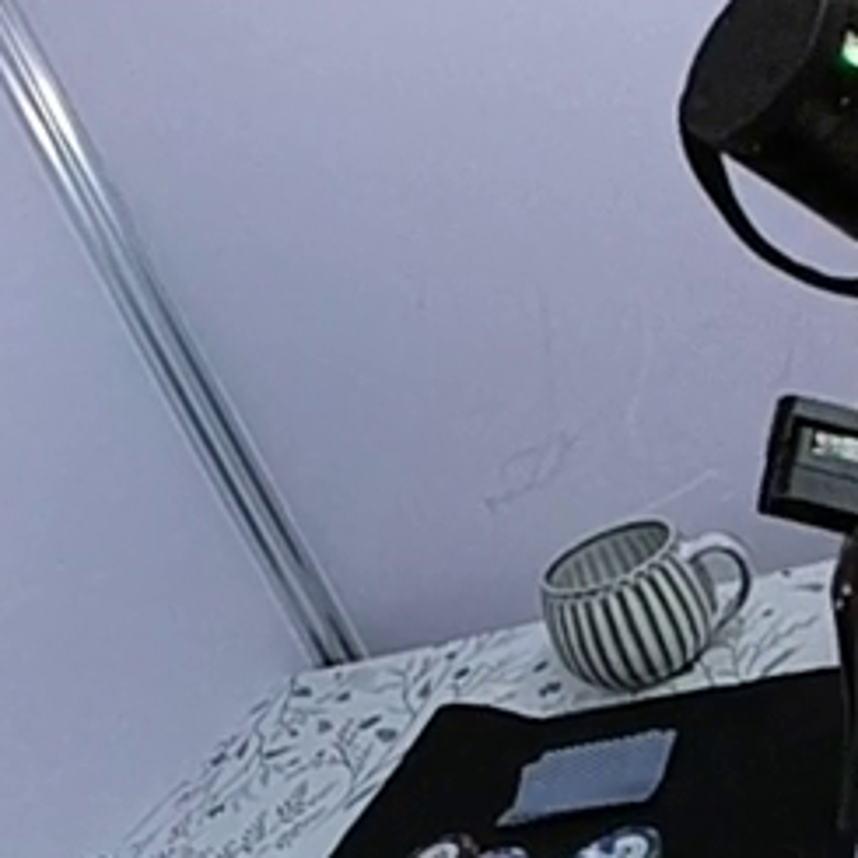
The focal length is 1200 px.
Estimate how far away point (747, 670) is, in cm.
65.0
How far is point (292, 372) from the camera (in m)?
0.946
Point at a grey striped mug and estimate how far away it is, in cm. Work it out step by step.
Location: (632, 600)
Edge pixels: (550, 639), (749, 560)
Size in pixels = sqrt((749 - 550)^2 + (639 - 560)^2) = 214 px
Physical size: about 12.9 cm
Distance from the camera = focal length * physical size / size in pixels = 1200 * 12.9 / 214 = 72.3 cm
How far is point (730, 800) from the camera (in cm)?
54.3
